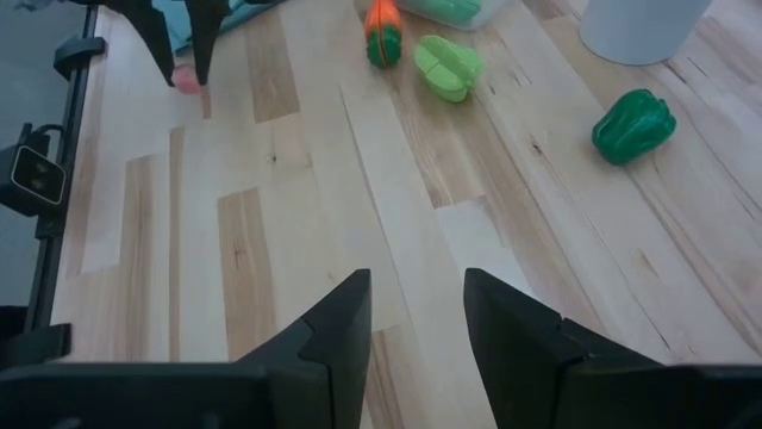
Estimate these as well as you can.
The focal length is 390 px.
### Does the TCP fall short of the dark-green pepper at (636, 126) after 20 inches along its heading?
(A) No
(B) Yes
A

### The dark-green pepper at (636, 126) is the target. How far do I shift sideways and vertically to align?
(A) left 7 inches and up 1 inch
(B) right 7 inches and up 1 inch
B

